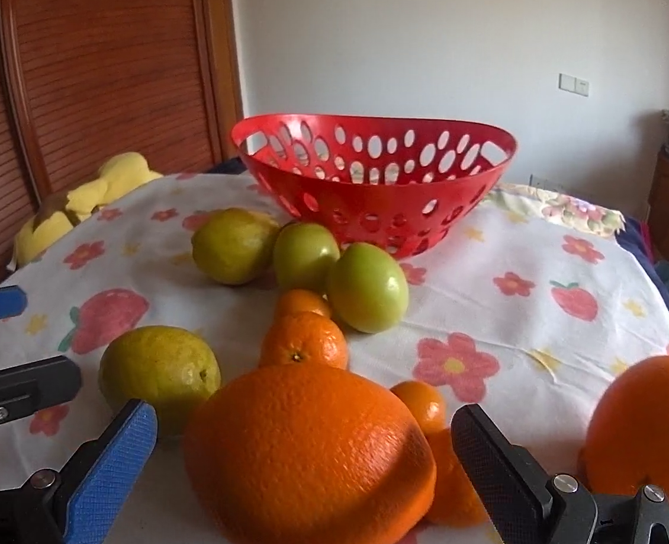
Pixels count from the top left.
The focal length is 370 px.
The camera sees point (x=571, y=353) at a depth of 21.4 cm.
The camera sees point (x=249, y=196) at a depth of 43.0 cm.
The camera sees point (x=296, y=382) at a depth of 11.2 cm.
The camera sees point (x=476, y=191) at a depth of 23.8 cm.
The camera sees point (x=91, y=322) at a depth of 24.2 cm.
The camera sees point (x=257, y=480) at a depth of 8.9 cm.
